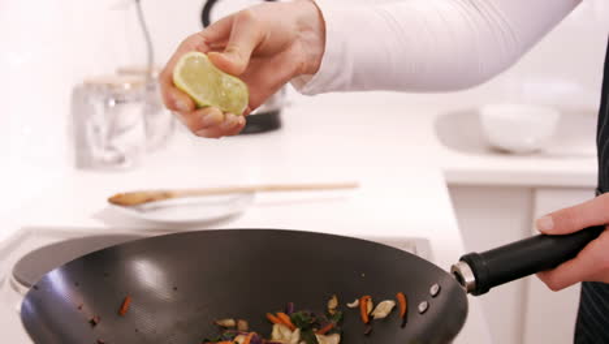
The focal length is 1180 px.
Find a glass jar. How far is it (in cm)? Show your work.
Pixel: (108, 123)
Opposite edges: (104, 168), (113, 76)
Size in pixels = √((113 − 104)² + (168 − 76)²) = 92 px
Actual size ≈ 12.7 cm
Depth = focal length × actual size / size in pixels = 1180 × 12.7 / 92 = 162.9 cm
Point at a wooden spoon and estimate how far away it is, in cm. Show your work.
Pixel: (217, 190)
Opposite edges: (108, 198), (358, 185)
Size in pixels = √((358 − 108)² + (198 − 185)²) = 250 px
Actual size ≈ 30.2 cm
Depth = focal length × actual size / size in pixels = 1180 × 30.2 / 250 = 142.5 cm
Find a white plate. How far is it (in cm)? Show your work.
Pixel: (190, 209)
Opposite edges: (112, 207), (250, 203)
Size in pixels = √((250 − 112)² + (207 − 203)²) = 138 px
Actual size ≈ 16.8 cm
Depth = focal length × actual size / size in pixels = 1180 × 16.8 / 138 = 143.7 cm
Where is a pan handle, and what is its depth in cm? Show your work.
Pixel: (519, 259)
Opposite edges: (457, 279), (604, 228)
Size in pixels = √((604 − 457)² + (279 − 228)²) = 156 px
Actual size ≈ 13.7 cm
Depth = focal length × actual size / size in pixels = 1180 × 13.7 / 156 = 103.6 cm
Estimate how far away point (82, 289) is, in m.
1.080
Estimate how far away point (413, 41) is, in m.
1.285
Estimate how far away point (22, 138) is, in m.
1.448
